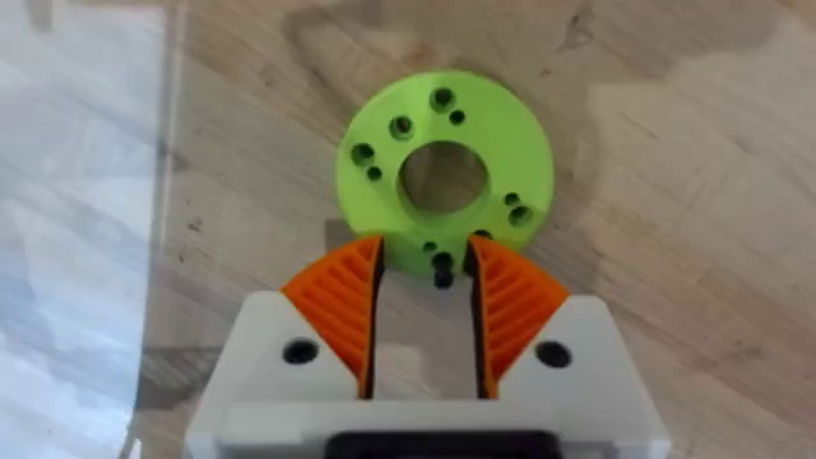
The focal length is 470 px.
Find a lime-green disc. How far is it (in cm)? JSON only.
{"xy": [451, 106], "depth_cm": 18.5}
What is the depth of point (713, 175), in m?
0.202
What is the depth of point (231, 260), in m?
0.233
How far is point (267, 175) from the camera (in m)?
0.216
